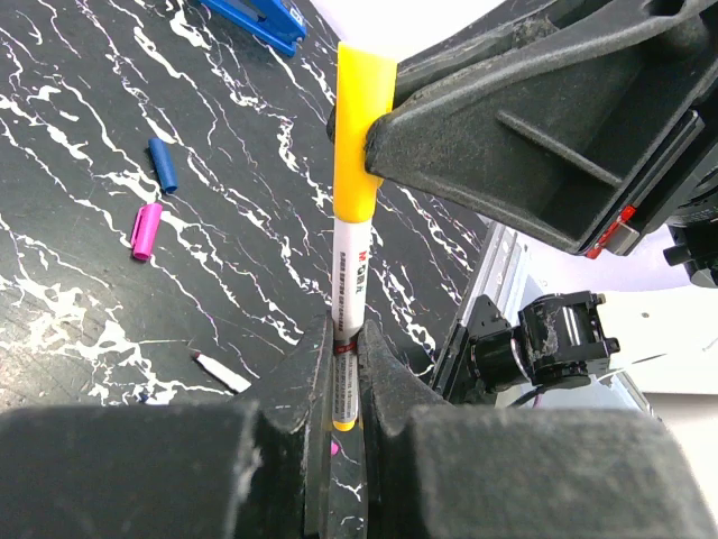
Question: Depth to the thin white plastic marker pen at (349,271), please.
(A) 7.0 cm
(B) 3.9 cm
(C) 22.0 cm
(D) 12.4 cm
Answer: (D)

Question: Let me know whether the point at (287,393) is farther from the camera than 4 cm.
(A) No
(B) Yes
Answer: (B)

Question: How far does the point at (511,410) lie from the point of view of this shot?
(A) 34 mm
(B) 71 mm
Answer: (A)

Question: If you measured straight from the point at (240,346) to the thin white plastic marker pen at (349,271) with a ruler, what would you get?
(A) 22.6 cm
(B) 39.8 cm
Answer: (A)

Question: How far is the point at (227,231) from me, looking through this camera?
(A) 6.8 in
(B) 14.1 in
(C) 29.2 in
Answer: (B)

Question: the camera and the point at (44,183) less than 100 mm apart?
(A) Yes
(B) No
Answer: (B)

